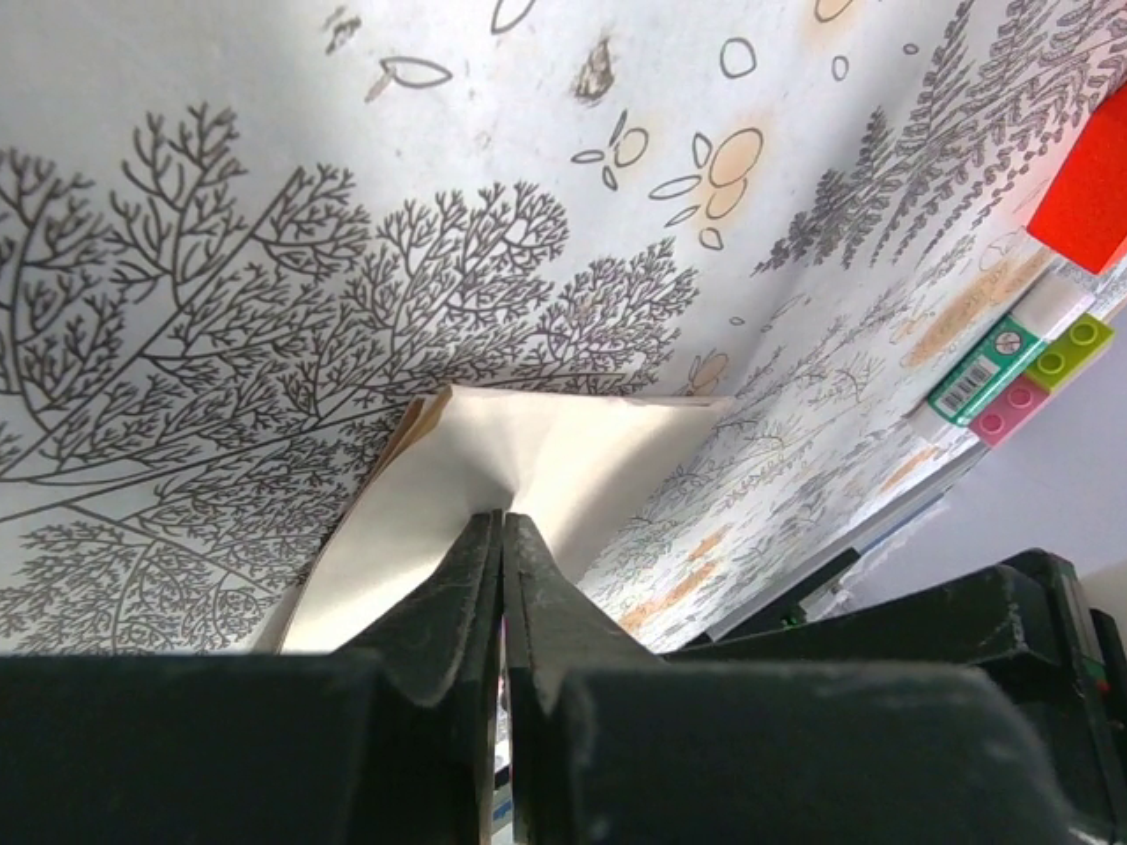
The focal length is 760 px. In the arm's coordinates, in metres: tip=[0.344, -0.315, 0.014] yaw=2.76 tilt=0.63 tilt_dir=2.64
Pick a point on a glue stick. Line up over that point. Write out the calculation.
Glue stick: at (1041, 315)
Where the gripper would land: (490, 516)
Gap right in the image ≈ 0.256 m
Gap up in the image ≈ -0.084 m, after correcting for the viewing angle (in raw pixels, the point is above the landing spot)
Image right, in the arm's axes = (cos(yaw), sin(yaw)) = (cos(2.76), sin(2.76)) = (-0.928, 0.372)
Image up, in the arm's axes = (-sin(yaw), cos(yaw)) = (-0.372, -0.928)
Move = gap right × image right + gap up × image up = 0.256 × (-0.928, 0.372) + (-0.084) × (-0.372, -0.928) = (-0.206, 0.173) m
Target = tip + move = (0.344, -0.315) + (-0.206, 0.173) = (0.138, -0.142) m
Distance to move = √((-0.206)² + 0.173²) = 0.269 m
Already lined up (within 0.02 m)? 0.269 ≥ 0.02, so no
